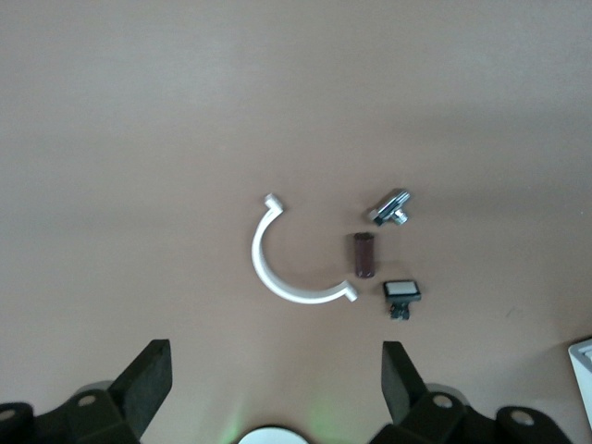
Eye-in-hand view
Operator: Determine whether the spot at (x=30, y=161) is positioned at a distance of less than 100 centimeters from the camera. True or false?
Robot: true
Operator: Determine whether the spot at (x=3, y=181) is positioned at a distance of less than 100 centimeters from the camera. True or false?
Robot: true
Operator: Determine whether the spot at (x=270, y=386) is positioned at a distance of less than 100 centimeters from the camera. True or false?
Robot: true
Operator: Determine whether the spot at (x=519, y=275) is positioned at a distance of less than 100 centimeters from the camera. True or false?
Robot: true
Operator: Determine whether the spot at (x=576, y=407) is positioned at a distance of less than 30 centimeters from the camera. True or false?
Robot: false
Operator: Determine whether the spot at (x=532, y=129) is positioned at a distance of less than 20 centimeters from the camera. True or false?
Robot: false
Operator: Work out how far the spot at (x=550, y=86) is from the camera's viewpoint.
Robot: 43.7 centimeters
